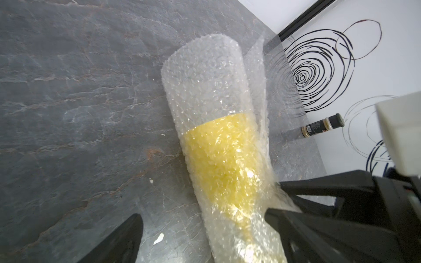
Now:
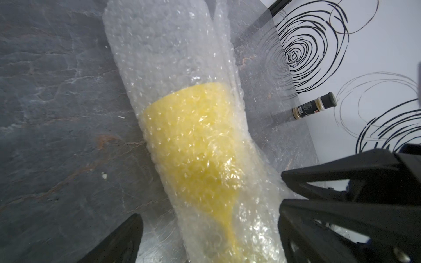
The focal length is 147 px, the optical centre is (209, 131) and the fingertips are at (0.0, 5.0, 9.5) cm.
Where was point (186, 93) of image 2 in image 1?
[223, 122]
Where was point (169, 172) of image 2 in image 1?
[204, 181]
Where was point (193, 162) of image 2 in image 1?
[224, 175]
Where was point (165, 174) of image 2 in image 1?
[201, 182]
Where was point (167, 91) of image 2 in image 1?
[209, 120]
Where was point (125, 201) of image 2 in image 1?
[165, 202]
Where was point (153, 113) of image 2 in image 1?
[196, 135]
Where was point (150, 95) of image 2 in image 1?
[196, 122]
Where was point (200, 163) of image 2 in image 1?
[230, 175]
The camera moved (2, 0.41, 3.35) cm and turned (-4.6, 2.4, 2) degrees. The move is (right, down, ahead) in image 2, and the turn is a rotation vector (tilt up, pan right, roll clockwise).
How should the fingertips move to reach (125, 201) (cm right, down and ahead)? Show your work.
Same point in image 1: (165, 202)
Lens distortion: small
With the camera's turn undone = (165, 202) rotated by (4.6, -2.4, -2) degrees = (162, 190)
Parallax in x = 162 - 125 = 37 px
Pixels from centre = 162 - 209 = -47 px
Depth = (focal length * move right - pixels from centre * move ahead) / parallax = (147 * 2 - (-47) * 3.35) / 37 = (294 - (-157.45)) / 37 = 451.45 / 37 = 12.2 cm
Right of the camera ≈ -6.9 cm
Down from the camera ≈ 5.4 cm
Offset = (right, down, depth) - fingertips = (-6.9, 5.4, 12.2) - (0.0, 5.0, 9.5) = (-6.9, 0.4, 2.7) cm
Between the fingers? no
